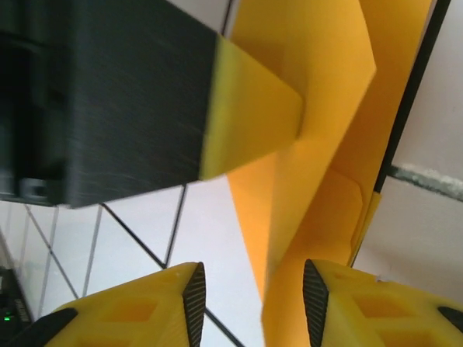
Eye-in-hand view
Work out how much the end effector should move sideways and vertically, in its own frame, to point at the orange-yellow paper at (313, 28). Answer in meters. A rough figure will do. 0.02 m right, then 0.07 m up.
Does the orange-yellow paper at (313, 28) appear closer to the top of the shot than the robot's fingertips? Yes.
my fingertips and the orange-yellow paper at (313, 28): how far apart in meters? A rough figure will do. ~0.09 m.
